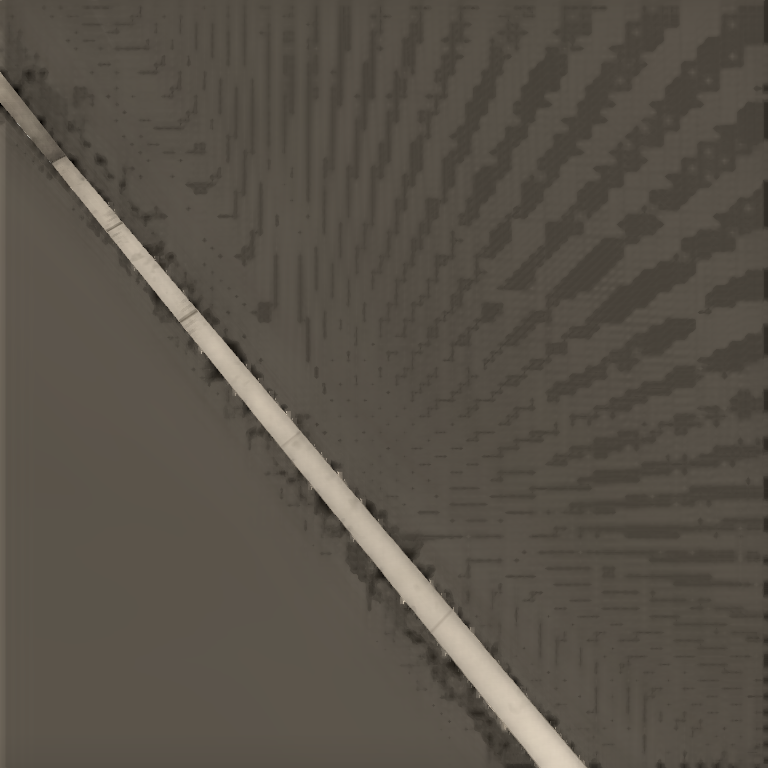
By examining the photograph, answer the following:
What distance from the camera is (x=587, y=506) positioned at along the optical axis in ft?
0.315

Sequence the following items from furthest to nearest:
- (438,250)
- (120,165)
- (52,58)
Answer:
(120,165) → (52,58) → (438,250)

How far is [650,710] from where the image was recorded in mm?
166

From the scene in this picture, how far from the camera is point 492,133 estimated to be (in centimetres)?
5.2

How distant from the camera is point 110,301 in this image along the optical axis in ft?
0.600

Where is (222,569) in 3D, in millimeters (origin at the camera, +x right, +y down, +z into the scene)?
(-24, 28, 66)

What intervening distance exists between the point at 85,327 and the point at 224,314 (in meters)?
0.483

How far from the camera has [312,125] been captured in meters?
0.083

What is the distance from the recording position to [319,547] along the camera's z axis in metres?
0.206

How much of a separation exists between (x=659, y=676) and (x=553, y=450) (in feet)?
0.321

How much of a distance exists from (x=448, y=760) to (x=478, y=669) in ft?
2.694

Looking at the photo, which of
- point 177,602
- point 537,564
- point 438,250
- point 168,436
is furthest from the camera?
point 537,564

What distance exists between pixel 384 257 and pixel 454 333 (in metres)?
0.023

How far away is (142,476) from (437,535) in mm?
286

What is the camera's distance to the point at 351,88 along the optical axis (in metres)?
0.067

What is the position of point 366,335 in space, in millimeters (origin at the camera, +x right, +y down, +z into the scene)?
(-6, -16, 142)

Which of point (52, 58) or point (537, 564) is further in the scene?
point (52, 58)

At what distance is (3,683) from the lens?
2.3 cm

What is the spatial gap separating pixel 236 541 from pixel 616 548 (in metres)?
0.082

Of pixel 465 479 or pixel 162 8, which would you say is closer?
pixel 162 8

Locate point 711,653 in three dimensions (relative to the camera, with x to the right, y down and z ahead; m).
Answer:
(0.071, 0.059, 0.095)

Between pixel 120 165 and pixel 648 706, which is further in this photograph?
pixel 120 165

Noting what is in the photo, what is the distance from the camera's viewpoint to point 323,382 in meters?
0.278
